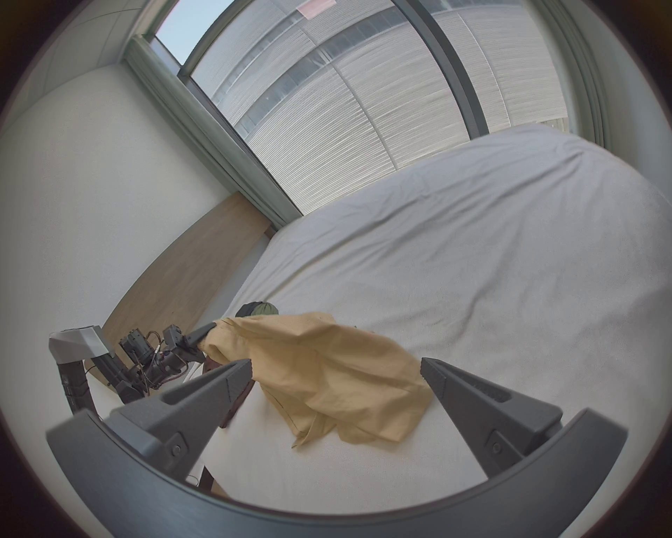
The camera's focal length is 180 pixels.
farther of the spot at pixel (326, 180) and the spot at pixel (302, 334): The spot at pixel (326, 180)
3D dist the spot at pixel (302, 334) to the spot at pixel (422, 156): 127.6 cm
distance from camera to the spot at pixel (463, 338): 23.7 cm
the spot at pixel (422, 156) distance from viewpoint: 99.9 cm
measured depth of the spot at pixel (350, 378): 23.8 cm
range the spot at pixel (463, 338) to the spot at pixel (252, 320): 36.4 cm
